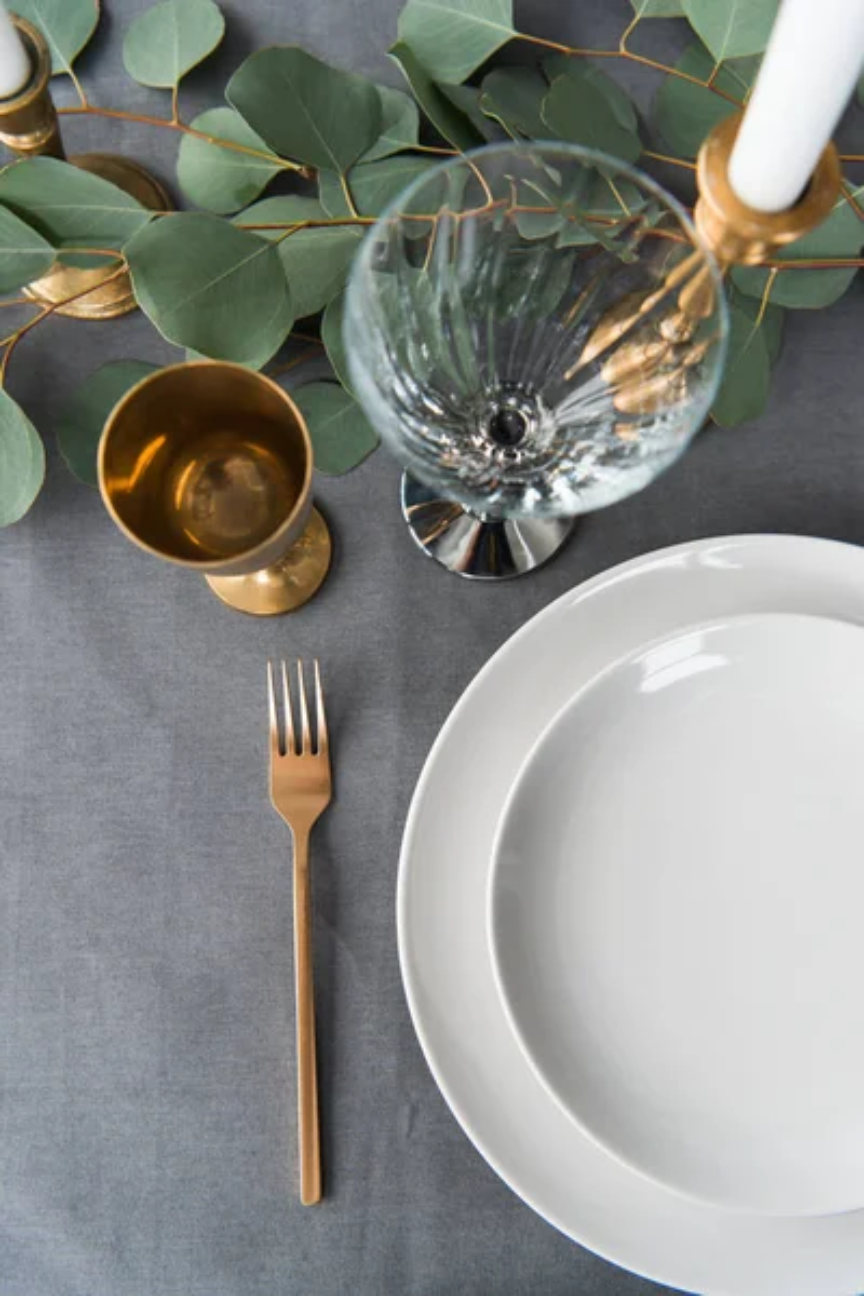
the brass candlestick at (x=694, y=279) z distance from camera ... 56.8 centimeters
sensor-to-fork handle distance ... 62.4 centimeters
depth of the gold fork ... 63.7 centimeters
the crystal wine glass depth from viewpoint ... 63.2 centimeters
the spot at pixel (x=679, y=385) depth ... 58.1 centimeters
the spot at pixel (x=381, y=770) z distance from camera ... 64.5 centimeters
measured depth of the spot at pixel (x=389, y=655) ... 65.1 centimeters
